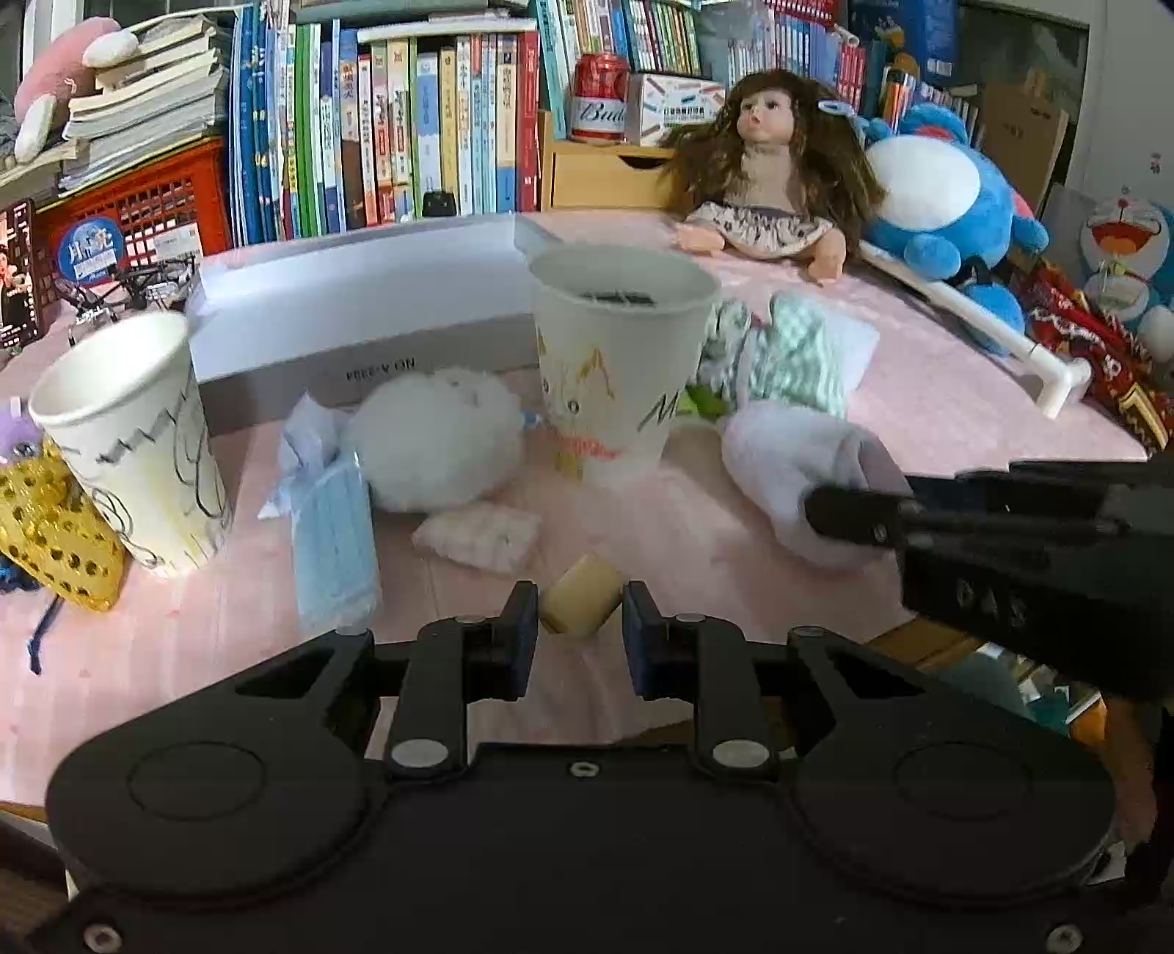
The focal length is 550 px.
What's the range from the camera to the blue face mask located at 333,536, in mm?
182 mm
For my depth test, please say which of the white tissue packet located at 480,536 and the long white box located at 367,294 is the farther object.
The long white box
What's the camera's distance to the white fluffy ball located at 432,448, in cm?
19.6 cm
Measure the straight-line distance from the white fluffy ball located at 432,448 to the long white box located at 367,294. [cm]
24.7 cm
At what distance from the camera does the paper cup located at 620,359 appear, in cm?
19.6 cm
